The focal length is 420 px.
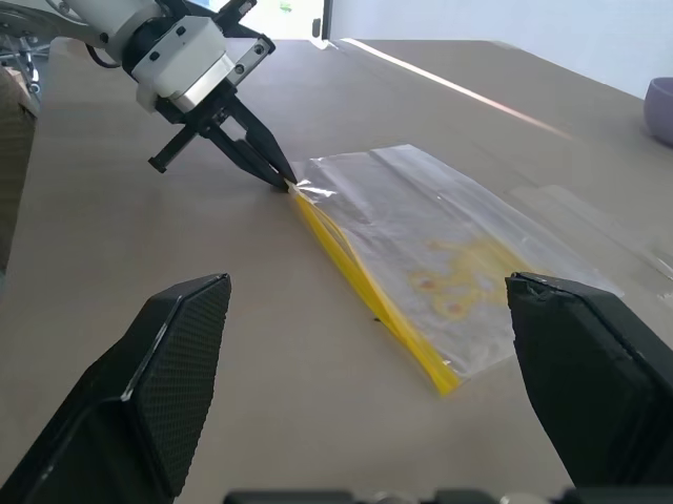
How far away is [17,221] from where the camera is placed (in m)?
0.261

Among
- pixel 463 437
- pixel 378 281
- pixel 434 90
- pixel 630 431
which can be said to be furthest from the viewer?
pixel 434 90

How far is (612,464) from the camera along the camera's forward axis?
6.4 cm

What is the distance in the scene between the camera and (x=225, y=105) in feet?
0.926

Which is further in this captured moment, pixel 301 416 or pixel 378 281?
pixel 378 281

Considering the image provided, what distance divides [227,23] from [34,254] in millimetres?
188

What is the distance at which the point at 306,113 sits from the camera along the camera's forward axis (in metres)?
0.439

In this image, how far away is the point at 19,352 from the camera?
0.191 metres

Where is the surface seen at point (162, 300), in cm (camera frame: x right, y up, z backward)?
(-3.2, -0.9, -7.8)

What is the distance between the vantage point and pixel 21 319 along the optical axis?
20.4 cm

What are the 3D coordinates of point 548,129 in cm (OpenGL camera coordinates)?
(25.5, 14.3, -48.4)

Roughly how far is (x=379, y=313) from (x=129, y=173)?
0.220 metres

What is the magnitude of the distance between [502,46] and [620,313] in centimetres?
87.4

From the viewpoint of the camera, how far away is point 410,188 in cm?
33.7

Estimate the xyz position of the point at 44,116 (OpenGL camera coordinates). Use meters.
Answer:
(-0.263, 0.124, -0.374)

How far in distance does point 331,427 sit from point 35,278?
0.182 m

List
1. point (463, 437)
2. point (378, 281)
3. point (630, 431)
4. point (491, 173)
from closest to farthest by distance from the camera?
point (630, 431) → point (463, 437) → point (378, 281) → point (491, 173)

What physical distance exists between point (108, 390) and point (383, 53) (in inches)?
28.25

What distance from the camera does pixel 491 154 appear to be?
410 millimetres

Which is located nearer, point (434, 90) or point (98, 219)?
point (98, 219)

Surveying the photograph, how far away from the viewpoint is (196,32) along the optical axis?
24.5 centimetres

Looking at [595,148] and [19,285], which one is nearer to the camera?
[19,285]

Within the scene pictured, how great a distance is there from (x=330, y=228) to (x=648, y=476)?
233mm
